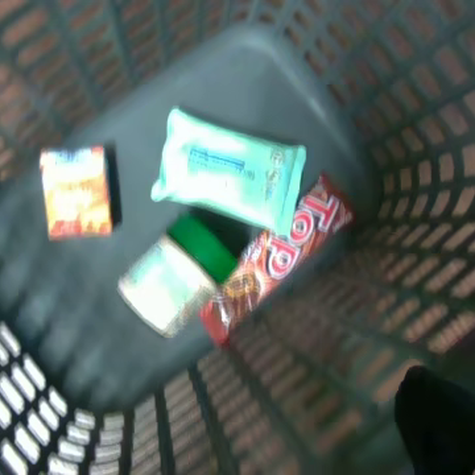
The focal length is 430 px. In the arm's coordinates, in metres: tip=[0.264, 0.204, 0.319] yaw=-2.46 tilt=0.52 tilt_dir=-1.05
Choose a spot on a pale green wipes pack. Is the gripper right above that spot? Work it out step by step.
Pale green wipes pack: pixel (227, 164)
Going straight down, the gripper lands at: (161, 300)
Error right in the picture ~ 0.058 m
Error up in the picture ~ 0.115 m
Picture right, in the arm's axes = (cos(yaw), sin(yaw)) = (cos(-2.46), sin(-2.46)) = (-0.777, -0.630)
Picture up, in the arm's axes = (-sin(yaw), cos(yaw)) = (0.630, -0.777)
Move = error right * picture right + error up * picture up = 0.058 * (-0.777, -0.630) + 0.115 * (0.630, -0.777) = (0.027, -0.126) m
New position = tip + move = (0.264, 0.204) + (0.027, -0.126) = (0.291, 0.078) m
Length of the move = sqrt(0.027**2 + (-0.126)**2) = 0.129 m
Lined up (within 0.02 m)? 0.129 >= 0.02, so no
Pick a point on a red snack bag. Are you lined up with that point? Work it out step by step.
Red snack bag: pixel (280, 257)
Going straight down, the gripper lands at: (161, 300)
Error right in the picture ~ 0.107 m
Error up in the picture ~ 0.035 m
Picture right, in the arm's axes = (cos(yaw), sin(yaw)) = (cos(-2.46), sin(-2.46)) = (-0.777, -0.630)
Picture up, in the arm's axes = (-sin(yaw), cos(yaw)) = (0.630, -0.777)
Move = error right * picture right + error up * picture up = 0.107 * (-0.777, -0.630) + 0.035 * (0.630, -0.777) = (-0.061, -0.095) m
New position = tip + move = (0.264, 0.204) + (-0.061, -0.095) = (0.203, 0.109) m
Length of the move = sqrt((-0.061)**2 + (-0.095)**2) = 0.113 m
Lined up (within 0.02 m)? 0.113 >= 0.02, so no
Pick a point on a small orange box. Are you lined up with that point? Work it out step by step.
Small orange box: pixel (78, 191)
Going straight down, the gripper lands at: (161, 300)
Error right in the picture ~ -0.070 m
Error up in the picture ~ 0.089 m
Picture right, in the arm's axes = (cos(yaw), sin(yaw)) = (cos(-2.46), sin(-2.46)) = (-0.777, -0.630)
Picture up, in the arm's axes = (-sin(yaw), cos(yaw)) = (0.630, -0.777)
Move = error right * picture right + error up * picture up = -0.070 * (-0.777, -0.630) + 0.089 * (0.630, -0.777) = (0.110, -0.025) m
New position = tip + move = (0.264, 0.204) + (0.110, -0.025) = (0.374, 0.179) m
Length of the move = sqrt(0.110**2 + (-0.025)**2) = 0.113 m
Lined up (within 0.02 m)? 0.113 >= 0.02, so no
